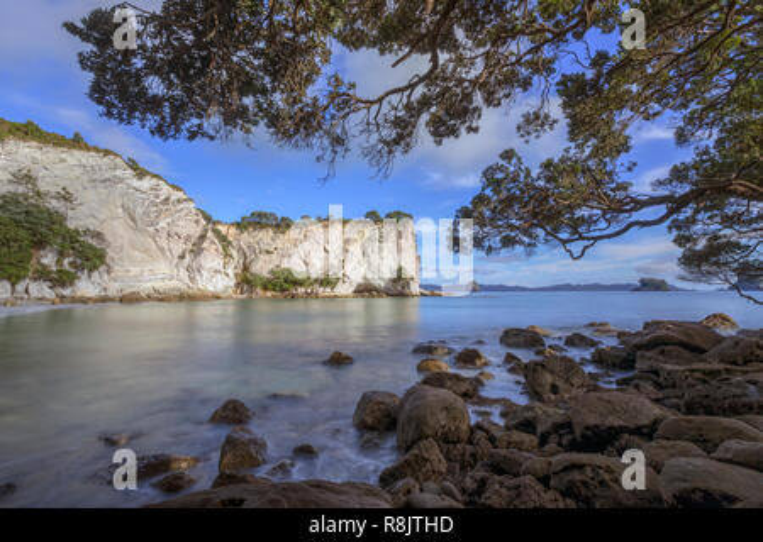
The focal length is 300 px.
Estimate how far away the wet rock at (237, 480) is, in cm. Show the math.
Edges: (211, 485), (257, 478)
Physical size: about 36.4 cm
Apparent size = sqrt((257 - 211)^2 + (485 - 478)^2) = 47 px
Distance = focal length * physical size / apparent size = 300 * 36.4 / 47 = 232.3 cm
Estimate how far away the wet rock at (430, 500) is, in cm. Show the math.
Edges: (405, 504), (462, 504)
Physical size: about 31.3 cm
Apparent size = 462 - 405 = 57 px
Distance = focal length * physical size / apparent size = 300 * 31.3 / 57 = 164.7 cm
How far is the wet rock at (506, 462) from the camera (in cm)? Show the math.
Edges: (486, 455), (531, 459)
Physical size: about 35.3 cm
Apparent size = sqrt((531 - 486)^2 + (459 - 455)^2) = 45 px
Distance = focal length * physical size / apparent size = 300 * 35.3 / 45 = 235.3 cm
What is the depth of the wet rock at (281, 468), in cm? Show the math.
Edges: (269, 475), (293, 461)
Physical size: about 25.3 cm
Apparent size = sqrt((293 - 269)^2 + (475 - 461)^2) = 28 px
Distance = focal length * physical size / apparent size = 300 * 25.3 / 28 = 271.1 cm
